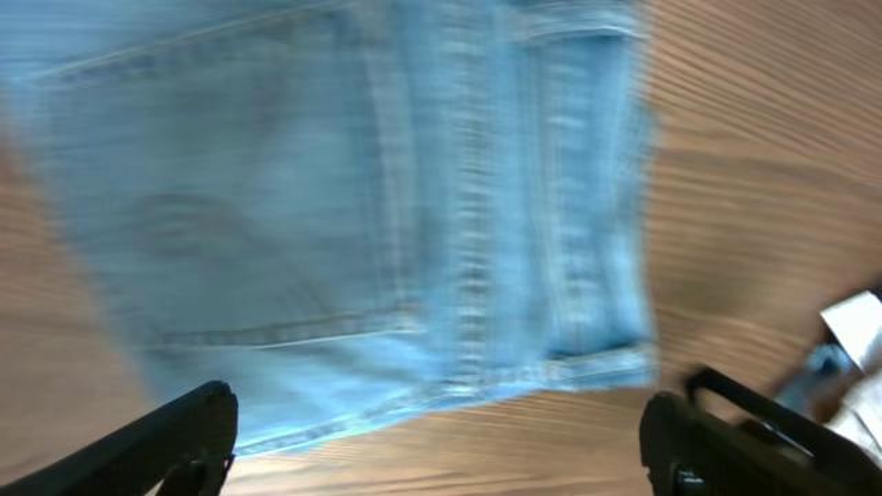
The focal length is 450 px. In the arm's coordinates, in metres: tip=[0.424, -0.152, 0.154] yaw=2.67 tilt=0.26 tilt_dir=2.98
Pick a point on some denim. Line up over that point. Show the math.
Denim: at (338, 174)
Where the gripper would land: (368, 205)
Offset right in the image ~ -0.014 m
Offset up in the image ~ 0.017 m
Image right, in the arm's axes = (cos(yaw), sin(yaw)) = (cos(2.67), sin(2.67)) = (-0.891, 0.454)
Image up, in the arm's axes = (-sin(yaw), cos(yaw)) = (-0.454, -0.891)
Move = offset right * image right + offset up * image up = -0.014 * (-0.891, 0.454) + 0.017 * (-0.454, -0.891) = (0.005, -0.022) m
Goal = tip + move = (0.424, -0.152) + (0.005, -0.022) = (0.429, -0.174) m
Distance to move = sqrt(0.005**2 + (-0.022)**2) = 0.023 m
Lined up before moving (within 0.02 m)? 0.023 >= 0.02, so no
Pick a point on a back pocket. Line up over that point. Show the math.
Back pocket: at (228, 164)
Where the gripper would land: (368, 205)
Offset right in the image ~ -0.066 m
Offset up in the image ~ 0.025 m
Image right, in the arm's axes = (cos(yaw), sin(yaw)) = (cos(2.67), sin(2.67)) = (-0.891, 0.454)
Image up, in the arm's axes = (-sin(yaw), cos(yaw)) = (-0.454, -0.891)
Move = offset right * image right + offset up * image up = -0.066 * (-0.891, 0.454) + 0.025 * (-0.454, -0.891) = (0.047, -0.052) m
Goal = tip + move = (0.424, -0.152) + (0.047, -0.052) = (0.471, -0.204) m
Distance to move = sqrt(0.047**2 + (-0.052)**2) = 0.070 m
Lined up before moving (within 0.02 m)? 0.070 >= 0.02, so no
